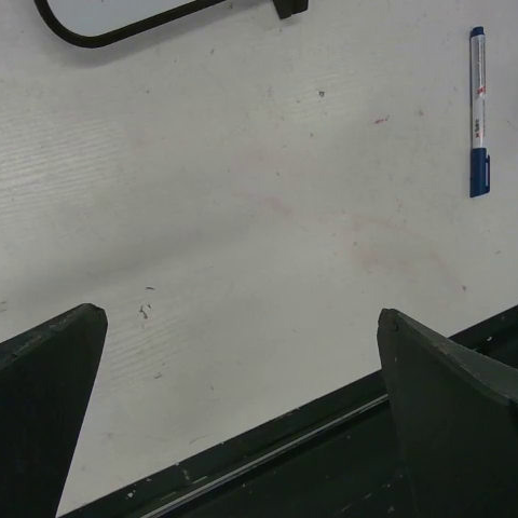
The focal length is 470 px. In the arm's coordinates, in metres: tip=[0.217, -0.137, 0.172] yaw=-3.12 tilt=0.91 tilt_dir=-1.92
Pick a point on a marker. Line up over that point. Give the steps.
Marker: pixel (480, 161)
Where the gripper would land: (142, 277)
Offset right in the picture ≈ 0.285 m
Offset up in the picture ≈ 0.092 m
Picture right, in the arm's axes = (cos(yaw), sin(yaw)) = (cos(-3.12), sin(-3.12)) = (-1.000, -0.022)
Picture up, in the arm's axes = (-sin(yaw), cos(yaw)) = (0.022, -1.000)
Move = offset right × picture right + offset up × picture up = 0.285 × (-1.000, -0.022) + 0.092 × (0.022, -1.000) = (-0.283, -0.098) m
Goal = tip + move = (0.217, -0.137) + (-0.283, -0.098) = (-0.066, -0.235) m
Length of the move = √((-0.283)² + (-0.098)²) = 0.299 m
Lined up before the move (within 0.02 m)? 0.299 ≥ 0.02, so no
